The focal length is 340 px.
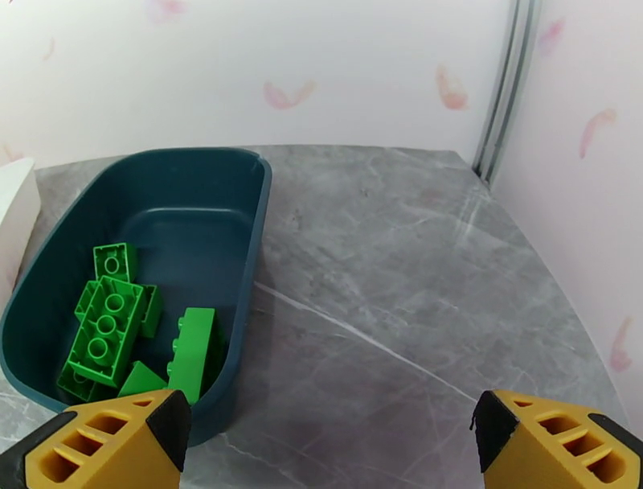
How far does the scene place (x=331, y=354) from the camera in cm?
21.5

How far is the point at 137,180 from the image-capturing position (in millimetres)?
277

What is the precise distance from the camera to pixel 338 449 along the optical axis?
16.6cm

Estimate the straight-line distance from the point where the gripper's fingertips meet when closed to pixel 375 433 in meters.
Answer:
0.107

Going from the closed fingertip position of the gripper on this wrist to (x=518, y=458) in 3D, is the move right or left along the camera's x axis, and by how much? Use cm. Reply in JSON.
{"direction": "right", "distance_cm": 4.7}

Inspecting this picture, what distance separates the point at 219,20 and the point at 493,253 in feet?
1.329

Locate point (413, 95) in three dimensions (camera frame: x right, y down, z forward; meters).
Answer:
(0.114, -0.205, 0.418)

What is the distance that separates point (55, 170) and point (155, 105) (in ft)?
0.668

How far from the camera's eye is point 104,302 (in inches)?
6.90

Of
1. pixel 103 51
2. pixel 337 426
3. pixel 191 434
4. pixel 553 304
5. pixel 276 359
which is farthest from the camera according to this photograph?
pixel 103 51

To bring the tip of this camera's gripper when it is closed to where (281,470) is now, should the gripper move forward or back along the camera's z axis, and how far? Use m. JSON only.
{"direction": "forward", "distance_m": 0.063}

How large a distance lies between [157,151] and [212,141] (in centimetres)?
16.2

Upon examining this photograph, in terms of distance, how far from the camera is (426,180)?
1.325ft

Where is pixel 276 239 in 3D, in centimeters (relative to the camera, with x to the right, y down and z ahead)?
(-4.6, -0.6, 29.6)

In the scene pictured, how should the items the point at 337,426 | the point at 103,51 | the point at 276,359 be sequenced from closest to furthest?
1. the point at 337,426
2. the point at 276,359
3. the point at 103,51

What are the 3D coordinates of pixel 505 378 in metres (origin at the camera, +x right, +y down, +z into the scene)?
(0.127, 0.095, 0.204)

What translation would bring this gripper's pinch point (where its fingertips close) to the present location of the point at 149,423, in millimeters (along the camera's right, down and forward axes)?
(-48, -4, -23)

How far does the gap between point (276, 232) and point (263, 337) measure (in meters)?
0.111

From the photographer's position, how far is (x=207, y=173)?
288 mm

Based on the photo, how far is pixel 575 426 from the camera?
0.058 m

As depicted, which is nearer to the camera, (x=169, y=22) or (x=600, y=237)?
(x=600, y=237)

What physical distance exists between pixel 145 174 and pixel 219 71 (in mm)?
177

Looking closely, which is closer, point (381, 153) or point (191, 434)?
point (191, 434)

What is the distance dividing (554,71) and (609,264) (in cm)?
24.6

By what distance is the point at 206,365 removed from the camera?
6.56 inches

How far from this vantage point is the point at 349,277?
0.269 m

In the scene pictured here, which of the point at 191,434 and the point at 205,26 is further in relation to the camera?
the point at 205,26
